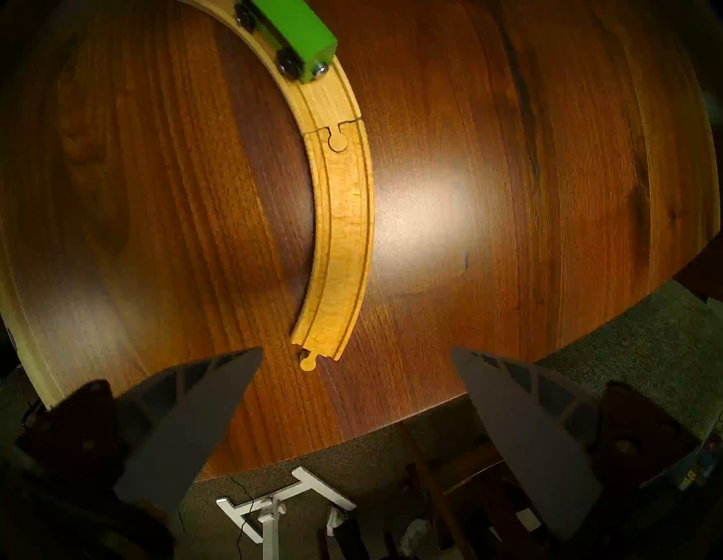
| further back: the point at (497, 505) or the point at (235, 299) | The point at (497, 505) |
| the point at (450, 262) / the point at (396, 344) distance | 0.081 metres |
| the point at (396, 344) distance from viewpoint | 0.228 metres |
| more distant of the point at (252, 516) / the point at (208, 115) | The point at (252, 516) |
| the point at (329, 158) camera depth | 0.171 metres |
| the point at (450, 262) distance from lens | 0.219 metres |
